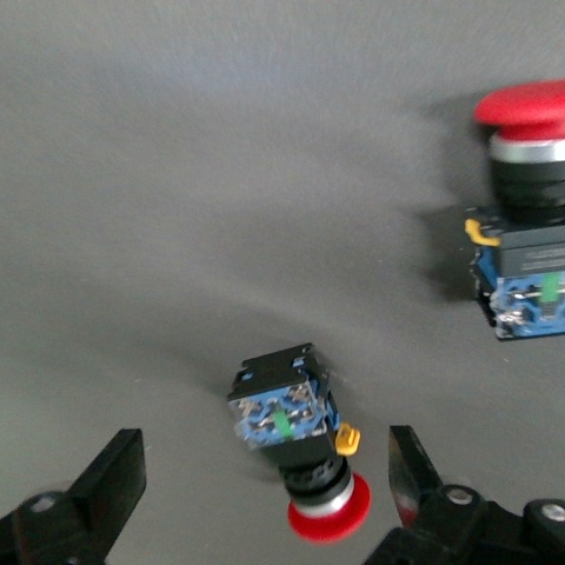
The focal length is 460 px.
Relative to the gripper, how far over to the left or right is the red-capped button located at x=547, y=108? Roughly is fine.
Right: 3 inches
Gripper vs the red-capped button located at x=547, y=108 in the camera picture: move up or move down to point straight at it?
Up
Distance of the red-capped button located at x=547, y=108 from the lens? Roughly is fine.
5 inches
